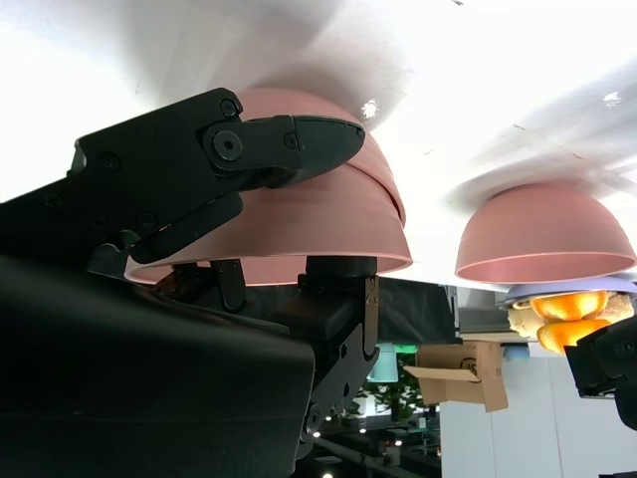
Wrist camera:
**Question:** i need the depth for the spot at column 198, row 156
Measure in mm. Use a full sentence.
**Answer:** From the viewpoint of this photo, the spot at column 198, row 156 is 81mm away.

**Question:** What is the distance between the camera and the spot at column 505, row 182 (mm)? Use a full sentence.
**Answer:** The photo places the spot at column 505, row 182 at a depth of 276mm.

**Question:** Give the 3D distance separating the spot at column 325, row 129 and the bowl near column 546, row 234. Measure in mm. Use a full sentence.
**Answer:** The distance from the spot at column 325, row 129 to the bowl near column 546, row 234 is 187mm.

**Question:** Determine the distance from the spot at column 418, row 211 to the spot at column 593, row 267. Measure in mm. Use a full sentence.
**Answer:** The direct distance between the spot at column 418, row 211 and the spot at column 593, row 267 works out to 137mm.

**Question:** Please determine how far apart the spot at column 505, row 182 and the spot at column 198, row 156 are. Measure in mm. Use a full sentence.
**Answer:** The actual distance between the spot at column 505, row 182 and the spot at column 198, row 156 is close to 251mm.

**Question:** Estimate the real-world distance between the spot at column 351, row 44 and the spot at column 452, row 130. Measure in mm. Use a full sentence.
**Answer:** The vector from the spot at column 351, row 44 to the spot at column 452, row 130 has a length of 86mm.

